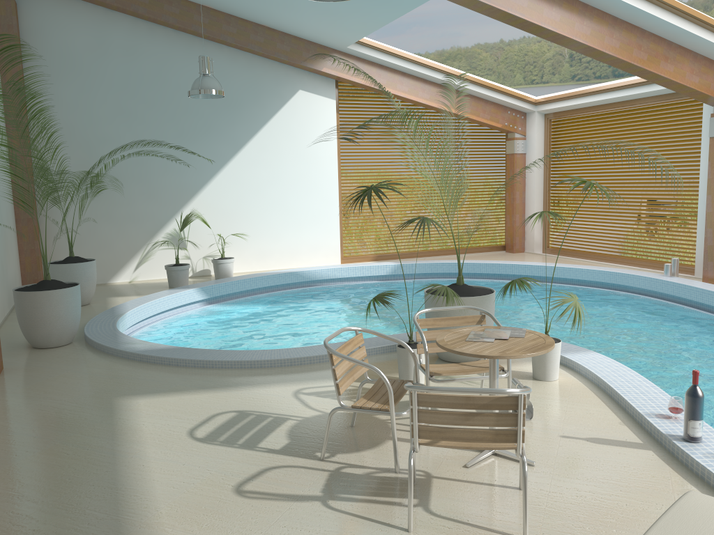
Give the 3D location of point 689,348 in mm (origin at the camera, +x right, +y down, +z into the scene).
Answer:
(3701, 905, 6888)

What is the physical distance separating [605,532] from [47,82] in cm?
1050

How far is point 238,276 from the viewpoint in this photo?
1092cm

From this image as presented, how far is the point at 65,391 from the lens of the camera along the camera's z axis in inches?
205

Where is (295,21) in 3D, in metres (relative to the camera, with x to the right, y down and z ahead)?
(-1.05, -4.20, 10.55)

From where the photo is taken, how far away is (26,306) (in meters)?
6.43

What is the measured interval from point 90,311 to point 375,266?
17.3 feet

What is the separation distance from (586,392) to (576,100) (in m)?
8.70

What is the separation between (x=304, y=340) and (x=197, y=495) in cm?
432

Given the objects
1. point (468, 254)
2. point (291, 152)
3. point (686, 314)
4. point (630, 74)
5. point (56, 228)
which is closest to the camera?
point (686, 314)

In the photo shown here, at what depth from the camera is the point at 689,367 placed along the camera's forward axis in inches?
245

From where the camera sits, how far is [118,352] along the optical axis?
621cm

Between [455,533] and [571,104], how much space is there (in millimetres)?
10895

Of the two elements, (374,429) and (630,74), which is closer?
(374,429)

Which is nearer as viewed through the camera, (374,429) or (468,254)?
(374,429)

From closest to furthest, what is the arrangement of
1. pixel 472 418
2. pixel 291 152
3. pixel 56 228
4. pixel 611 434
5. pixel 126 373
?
pixel 472 418 < pixel 611 434 < pixel 126 373 < pixel 56 228 < pixel 291 152

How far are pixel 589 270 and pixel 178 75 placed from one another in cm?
798

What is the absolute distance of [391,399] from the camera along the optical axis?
11.6ft

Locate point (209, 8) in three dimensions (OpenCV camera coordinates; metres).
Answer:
(-2.55, -4.49, 10.70)

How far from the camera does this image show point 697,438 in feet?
12.1

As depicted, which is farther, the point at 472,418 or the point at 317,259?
the point at 317,259

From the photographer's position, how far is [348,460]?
149 inches

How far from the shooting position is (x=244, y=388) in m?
5.16
